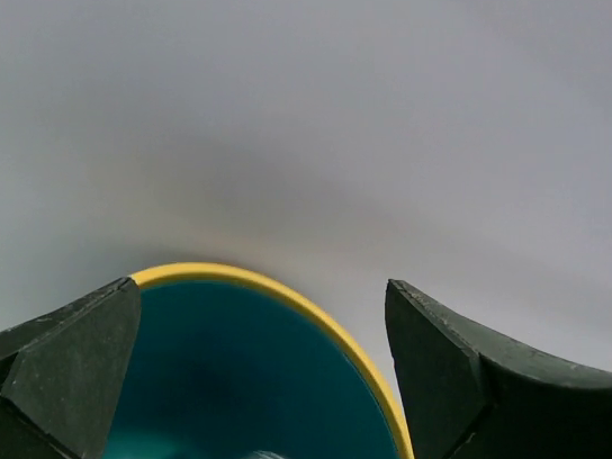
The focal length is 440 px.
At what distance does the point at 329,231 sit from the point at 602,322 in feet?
1.446

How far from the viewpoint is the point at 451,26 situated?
0.266 m

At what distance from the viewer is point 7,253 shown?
0.292m

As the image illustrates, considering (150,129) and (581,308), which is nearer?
(150,129)

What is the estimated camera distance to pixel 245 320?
0.344 meters

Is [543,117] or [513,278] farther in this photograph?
[513,278]

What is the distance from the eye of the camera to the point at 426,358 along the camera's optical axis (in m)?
0.108

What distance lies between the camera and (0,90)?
0.222 metres

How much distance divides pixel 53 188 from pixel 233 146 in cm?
11.7

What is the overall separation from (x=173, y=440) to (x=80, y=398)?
28.4cm

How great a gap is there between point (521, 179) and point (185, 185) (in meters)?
0.267

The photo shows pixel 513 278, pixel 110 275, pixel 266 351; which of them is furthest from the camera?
pixel 513 278

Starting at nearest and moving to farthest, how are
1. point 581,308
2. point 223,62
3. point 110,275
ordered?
1. point 223,62
2. point 110,275
3. point 581,308

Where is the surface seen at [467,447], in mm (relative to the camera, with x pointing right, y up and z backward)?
(31, -42, -85)

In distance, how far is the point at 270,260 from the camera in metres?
0.360

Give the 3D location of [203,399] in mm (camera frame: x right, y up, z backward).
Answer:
(-87, -144, -363)

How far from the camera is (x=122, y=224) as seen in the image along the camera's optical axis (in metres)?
0.300

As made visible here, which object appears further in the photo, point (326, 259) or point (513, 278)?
point (513, 278)

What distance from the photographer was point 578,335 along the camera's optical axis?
1.945 ft

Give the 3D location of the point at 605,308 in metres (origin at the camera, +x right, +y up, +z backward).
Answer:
(0.364, -0.097, -0.556)

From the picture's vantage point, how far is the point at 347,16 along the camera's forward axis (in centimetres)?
24.5

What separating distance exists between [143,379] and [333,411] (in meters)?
0.151

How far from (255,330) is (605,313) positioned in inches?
18.28
